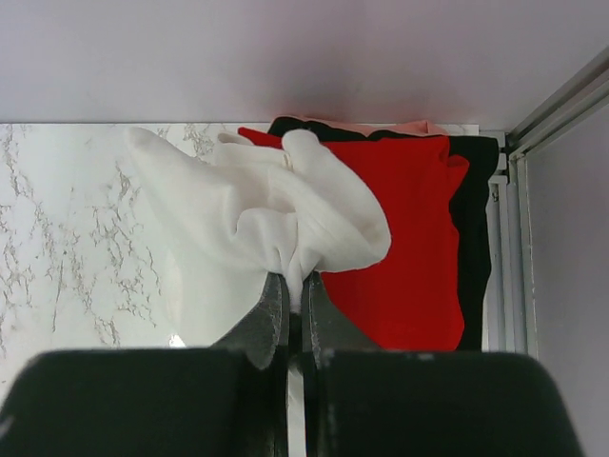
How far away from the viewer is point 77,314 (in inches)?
17.79

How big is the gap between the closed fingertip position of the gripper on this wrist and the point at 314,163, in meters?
0.05

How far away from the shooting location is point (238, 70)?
370mm

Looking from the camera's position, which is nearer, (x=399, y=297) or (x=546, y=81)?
(x=399, y=297)

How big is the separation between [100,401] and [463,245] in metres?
0.36

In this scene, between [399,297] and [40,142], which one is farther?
[40,142]

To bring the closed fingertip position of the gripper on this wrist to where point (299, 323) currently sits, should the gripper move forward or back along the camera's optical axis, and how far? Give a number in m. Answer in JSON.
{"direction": "back", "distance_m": 0.054}

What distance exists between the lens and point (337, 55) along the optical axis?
0.34 metres

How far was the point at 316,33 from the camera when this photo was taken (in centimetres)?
31.3

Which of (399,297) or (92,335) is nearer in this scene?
(399,297)

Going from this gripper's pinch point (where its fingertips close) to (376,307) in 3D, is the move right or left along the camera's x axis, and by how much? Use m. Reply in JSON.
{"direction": "right", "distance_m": 0.068}

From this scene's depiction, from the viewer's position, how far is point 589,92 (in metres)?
0.35

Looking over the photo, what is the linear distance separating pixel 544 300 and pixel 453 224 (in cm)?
18.3

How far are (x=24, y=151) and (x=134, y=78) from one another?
23.0 centimetres

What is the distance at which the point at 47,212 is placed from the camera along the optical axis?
1.568 ft

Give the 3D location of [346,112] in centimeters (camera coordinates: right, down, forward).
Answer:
(5.3, -14.0, 44.8)

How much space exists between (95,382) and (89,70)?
439 mm

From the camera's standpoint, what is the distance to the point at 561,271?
0.40 m

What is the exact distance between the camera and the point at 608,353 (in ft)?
1.08

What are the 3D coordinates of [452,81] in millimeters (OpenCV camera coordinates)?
(152, -150, 376)

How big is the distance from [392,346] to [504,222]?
0.25 meters

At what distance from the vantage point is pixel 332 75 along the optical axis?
374mm

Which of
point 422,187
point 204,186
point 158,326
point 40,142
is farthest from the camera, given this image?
point 40,142

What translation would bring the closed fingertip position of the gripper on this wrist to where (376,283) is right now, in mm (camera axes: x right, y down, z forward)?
(68, 28, 185)

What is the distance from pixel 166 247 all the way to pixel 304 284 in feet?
1.23

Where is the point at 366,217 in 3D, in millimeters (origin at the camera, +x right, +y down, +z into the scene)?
(24, -5, 142)

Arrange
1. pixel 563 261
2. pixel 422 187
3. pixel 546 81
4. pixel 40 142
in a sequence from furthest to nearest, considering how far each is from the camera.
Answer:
pixel 40 142 > pixel 563 261 > pixel 546 81 > pixel 422 187
